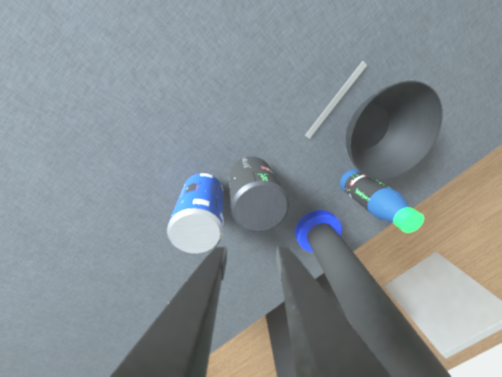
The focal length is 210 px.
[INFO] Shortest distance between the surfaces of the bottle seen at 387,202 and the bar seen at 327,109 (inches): 4.0
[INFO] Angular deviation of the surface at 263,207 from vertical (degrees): 90
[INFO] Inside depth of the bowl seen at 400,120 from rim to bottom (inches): 2.3
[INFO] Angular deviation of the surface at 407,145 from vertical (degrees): 28
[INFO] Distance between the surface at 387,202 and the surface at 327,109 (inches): 6.4
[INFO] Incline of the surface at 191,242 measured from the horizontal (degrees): 0
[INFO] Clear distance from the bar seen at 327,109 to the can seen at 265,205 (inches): 3.0
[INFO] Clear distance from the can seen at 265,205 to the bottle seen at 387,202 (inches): 5.2
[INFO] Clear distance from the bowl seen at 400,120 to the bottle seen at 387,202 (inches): 0.3
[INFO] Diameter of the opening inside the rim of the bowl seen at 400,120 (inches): 5.1
